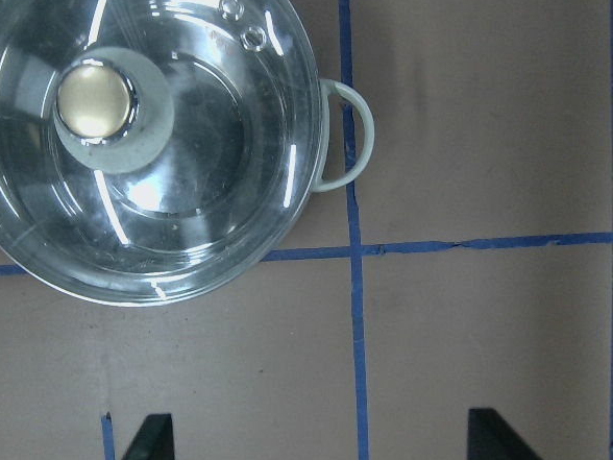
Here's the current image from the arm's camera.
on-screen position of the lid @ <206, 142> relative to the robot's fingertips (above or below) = above
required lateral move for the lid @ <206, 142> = left
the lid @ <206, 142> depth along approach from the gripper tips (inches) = 9.6
